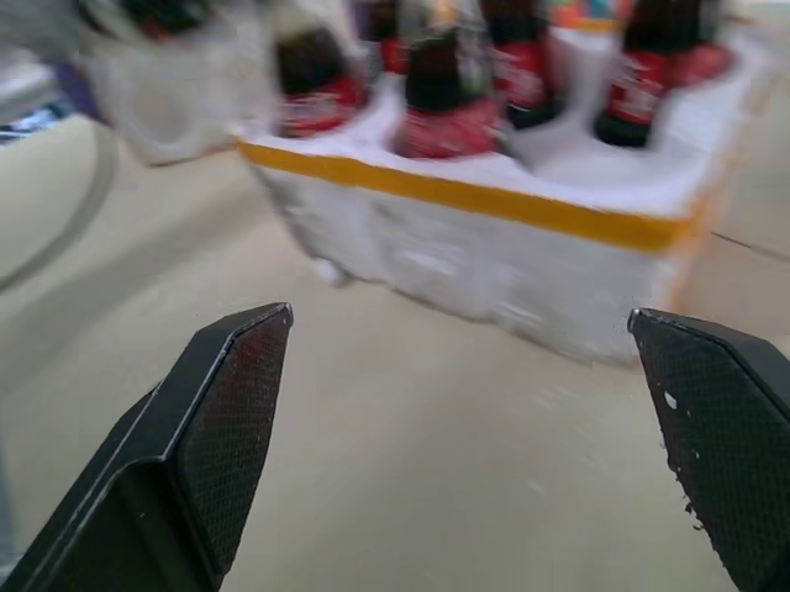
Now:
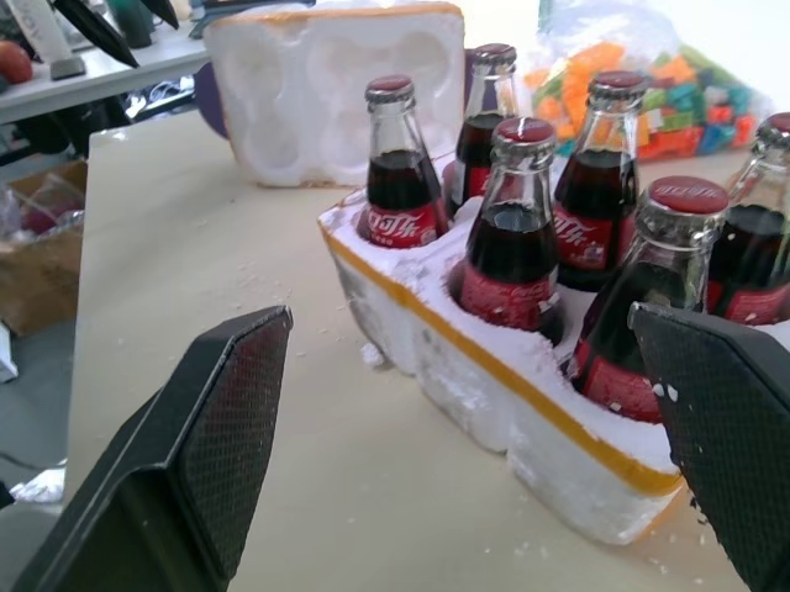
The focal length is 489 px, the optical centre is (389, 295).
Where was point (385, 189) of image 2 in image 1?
[293, 71]
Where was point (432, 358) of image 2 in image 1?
[394, 234]
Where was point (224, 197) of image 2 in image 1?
[120, 189]
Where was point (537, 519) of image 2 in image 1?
[549, 364]
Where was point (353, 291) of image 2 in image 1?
[289, 205]
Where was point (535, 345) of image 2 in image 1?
[501, 164]
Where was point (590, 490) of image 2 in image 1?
[599, 289]
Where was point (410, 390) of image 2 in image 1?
[379, 294]
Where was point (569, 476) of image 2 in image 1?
[573, 288]
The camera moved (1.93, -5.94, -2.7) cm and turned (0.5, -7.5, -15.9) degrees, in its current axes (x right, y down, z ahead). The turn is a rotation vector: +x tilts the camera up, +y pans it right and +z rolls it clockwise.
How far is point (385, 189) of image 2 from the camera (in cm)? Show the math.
Match in image 1: (293, 71)
Lens distortion: small
With the camera's turn undone = (293, 71) rotated by (-0.5, 7.5, 15.9) degrees = (421, 69)
Shift in y = 69 − 189 = -120 px
Pixels from centre = 69 − 295 = -226 px
Depth = (focal length × move down − pixels from centre × move ahead) ÷ shift = (489 × (-5.94) − (-226) × (-2.7)) ÷ (-120) = (-2904.66 − 610.2) ÷ (-120) = -3514.86 ÷ (-120) = 29.3 cm
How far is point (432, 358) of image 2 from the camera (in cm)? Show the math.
Match in image 1: (394, 234)
Lens distortion: small
With the camera's turn undone = (394, 234) rotated by (-0.5, 7.5, 15.9) degrees = (474, 250)
Shift in y = 250 − 358 = -108 px
Pixels from centre = 250 − 295 = -45 px
Depth = (focal length × move down − pixels from centre × move ahead) ÷ shift = (489 × (-5.94) − (-45) × (-2.7)) ÷ (-108) = (-2904.66 − 121.5) ÷ (-108) = -3026.16 ÷ (-108) = 28.0 cm
